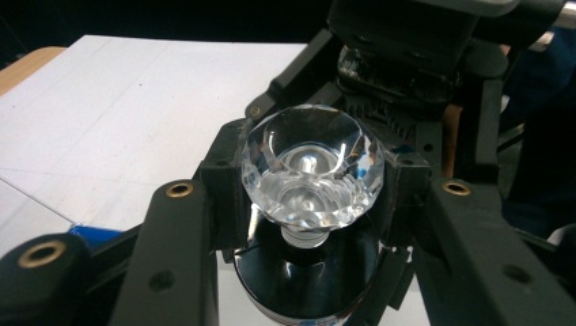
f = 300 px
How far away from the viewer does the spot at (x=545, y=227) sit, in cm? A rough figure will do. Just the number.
27
